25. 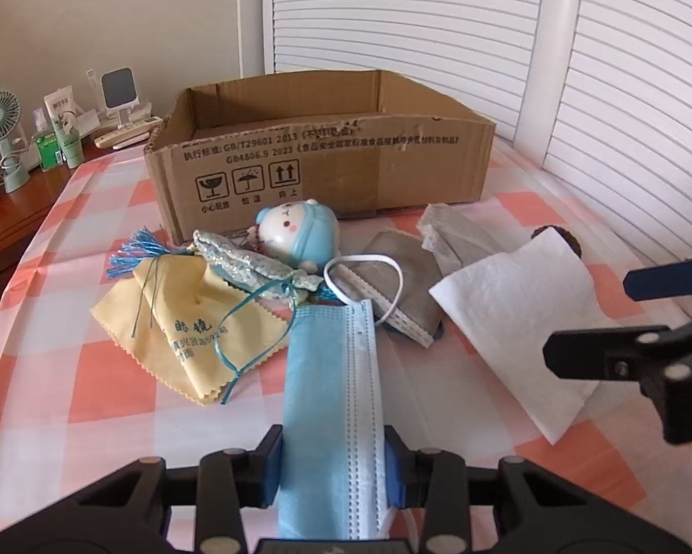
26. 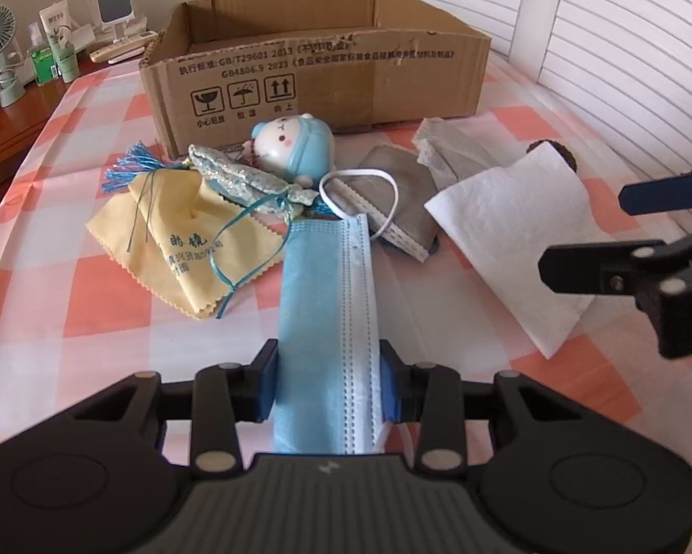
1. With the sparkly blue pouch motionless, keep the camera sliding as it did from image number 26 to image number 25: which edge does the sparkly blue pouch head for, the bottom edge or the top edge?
The bottom edge
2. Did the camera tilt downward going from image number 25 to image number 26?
Yes
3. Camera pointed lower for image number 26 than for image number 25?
Yes
